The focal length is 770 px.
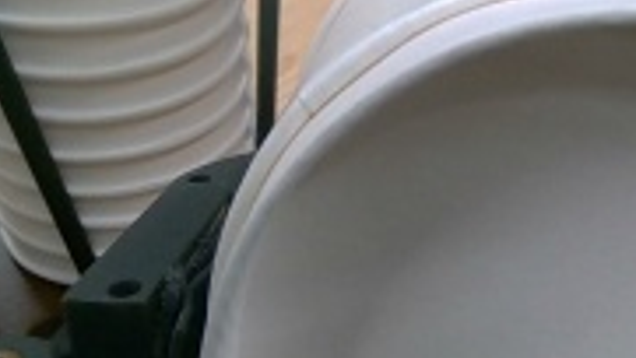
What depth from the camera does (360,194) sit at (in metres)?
0.066

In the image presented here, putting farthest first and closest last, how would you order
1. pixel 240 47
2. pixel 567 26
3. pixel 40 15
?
pixel 240 47
pixel 40 15
pixel 567 26

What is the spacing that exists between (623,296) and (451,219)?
0.68 inches

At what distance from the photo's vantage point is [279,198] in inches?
2.58

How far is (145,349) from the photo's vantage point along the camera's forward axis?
2.89 inches

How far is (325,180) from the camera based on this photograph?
6.5 centimetres

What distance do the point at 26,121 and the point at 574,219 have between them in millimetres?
175

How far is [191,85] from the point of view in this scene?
0.225 metres

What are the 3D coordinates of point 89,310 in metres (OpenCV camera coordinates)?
(-0.020, 0.012, 0.074)

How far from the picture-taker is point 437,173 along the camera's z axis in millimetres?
65

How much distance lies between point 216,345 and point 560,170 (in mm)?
34

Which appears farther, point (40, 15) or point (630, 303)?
point (40, 15)

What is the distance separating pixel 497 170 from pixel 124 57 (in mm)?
160

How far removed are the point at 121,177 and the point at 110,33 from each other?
0.156 ft

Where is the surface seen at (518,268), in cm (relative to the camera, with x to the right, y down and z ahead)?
(1.8, 0.8, 6.6)

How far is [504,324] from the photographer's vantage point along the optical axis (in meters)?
0.068

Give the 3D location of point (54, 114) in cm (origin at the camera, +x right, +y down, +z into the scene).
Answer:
(-6.7, -1.7, 21.4)

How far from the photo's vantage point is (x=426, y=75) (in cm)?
6.0

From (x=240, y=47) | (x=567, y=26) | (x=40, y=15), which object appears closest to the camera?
(x=567, y=26)

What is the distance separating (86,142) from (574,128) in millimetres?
180

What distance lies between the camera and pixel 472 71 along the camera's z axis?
60 millimetres

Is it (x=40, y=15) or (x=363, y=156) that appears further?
(x=40, y=15)
